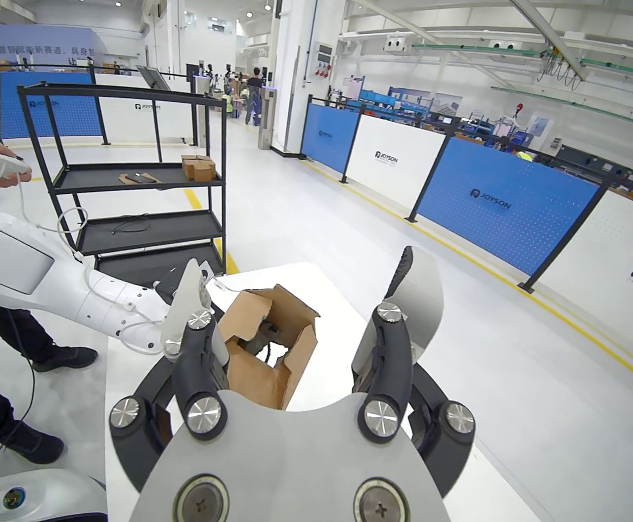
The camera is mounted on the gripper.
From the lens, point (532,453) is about one hundred two centimetres away.
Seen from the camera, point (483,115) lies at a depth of four hundred forty-five centimetres.
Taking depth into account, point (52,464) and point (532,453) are two hundred three centimetres apart.
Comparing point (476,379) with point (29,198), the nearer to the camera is point (476,379).
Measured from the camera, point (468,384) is one hundred twenty-eight centimetres away.
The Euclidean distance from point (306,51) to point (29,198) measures three hundred seventy-seven centimetres.
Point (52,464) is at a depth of seventy-six centimetres.
